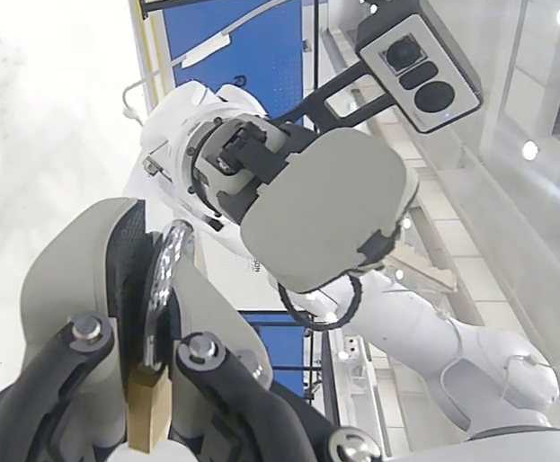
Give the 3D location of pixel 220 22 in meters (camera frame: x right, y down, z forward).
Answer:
(-0.387, -1.414, 2.916)

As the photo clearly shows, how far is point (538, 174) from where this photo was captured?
7581mm

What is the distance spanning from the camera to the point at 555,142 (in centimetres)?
729.4

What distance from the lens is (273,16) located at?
9.751 ft

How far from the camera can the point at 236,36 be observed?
9.852 feet

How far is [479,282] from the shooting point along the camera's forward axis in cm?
794.5

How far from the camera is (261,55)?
3.084 m

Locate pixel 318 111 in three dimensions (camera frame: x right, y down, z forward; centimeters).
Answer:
(2.3, -7.5, 28.6)

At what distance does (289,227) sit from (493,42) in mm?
8696

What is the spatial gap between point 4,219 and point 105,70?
0.294 m

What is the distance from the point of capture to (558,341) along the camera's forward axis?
7.342 metres

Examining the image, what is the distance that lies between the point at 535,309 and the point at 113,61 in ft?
27.272

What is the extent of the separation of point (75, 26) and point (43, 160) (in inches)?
6.50

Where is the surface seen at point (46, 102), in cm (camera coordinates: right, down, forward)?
(-20.5, -11.7, 34.9)

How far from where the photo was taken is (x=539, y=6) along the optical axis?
704.0cm

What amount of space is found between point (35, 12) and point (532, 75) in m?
8.187

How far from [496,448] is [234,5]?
9.708 feet

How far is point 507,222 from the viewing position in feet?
26.188
